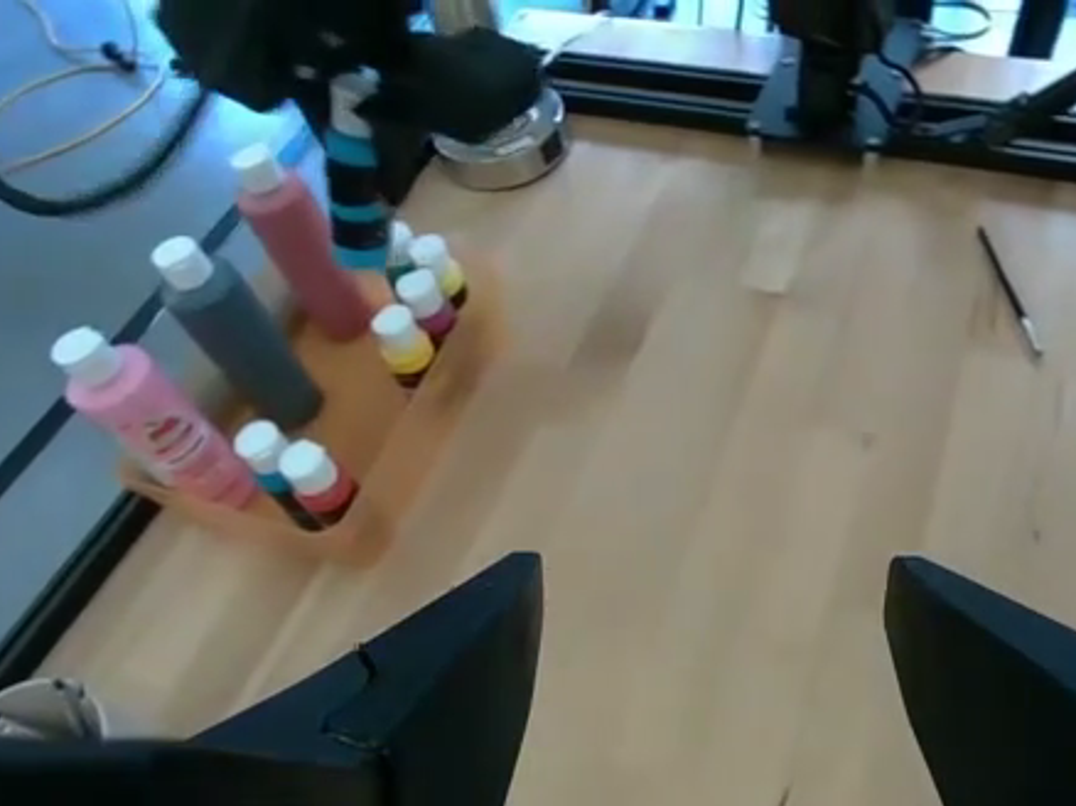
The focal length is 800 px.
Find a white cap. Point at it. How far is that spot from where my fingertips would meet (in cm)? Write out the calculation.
Where the fingertips would meet: pixel (712, 589), depth ≈ 11.0 cm
White cap: pixel (87, 357), depth ≈ 44.7 cm
Ahead = object depth − fingertip depth = 44.7 − 11.0 = 33.7 cm
Right of the fingertips ≈ -32.3 cm
Down from the fingertips ≈ -7.2 cm
Straight-line distance = √(ahead² + right² + down²) = √(33.7² + (-32.3)² + (-7.2)²) = 47.2 cm
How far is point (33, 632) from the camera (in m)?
0.519
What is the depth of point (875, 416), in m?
0.562
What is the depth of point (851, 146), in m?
0.711
